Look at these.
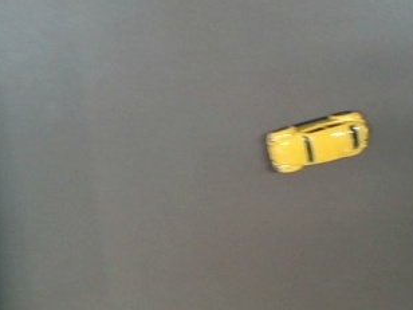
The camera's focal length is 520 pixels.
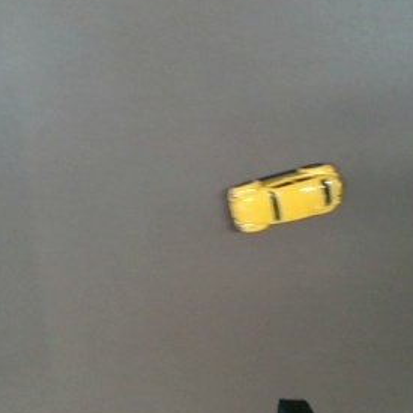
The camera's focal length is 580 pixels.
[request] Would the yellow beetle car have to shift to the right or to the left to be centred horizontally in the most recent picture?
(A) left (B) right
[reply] A
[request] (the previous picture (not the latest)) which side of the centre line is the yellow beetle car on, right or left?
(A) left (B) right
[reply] B
